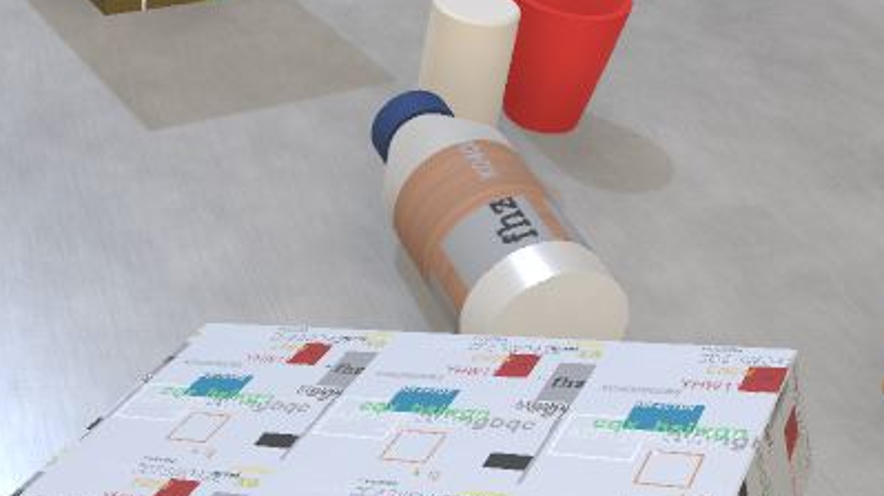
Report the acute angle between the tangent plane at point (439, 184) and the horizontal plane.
44 deg.
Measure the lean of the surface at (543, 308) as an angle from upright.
0 deg.
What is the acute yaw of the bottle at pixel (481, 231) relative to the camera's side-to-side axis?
68 deg.
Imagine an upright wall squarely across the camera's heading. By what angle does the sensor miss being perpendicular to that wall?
55 deg.
